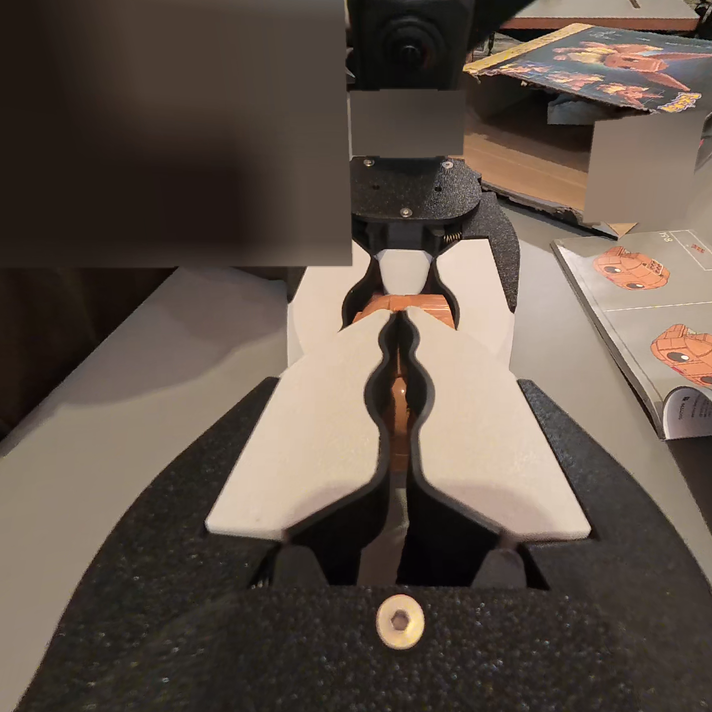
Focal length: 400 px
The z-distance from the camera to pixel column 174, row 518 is 2.7 inches.
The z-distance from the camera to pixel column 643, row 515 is 2.5 inches.
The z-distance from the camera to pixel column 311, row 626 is 2.0 inches.
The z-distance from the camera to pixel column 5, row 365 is 10.6 inches.
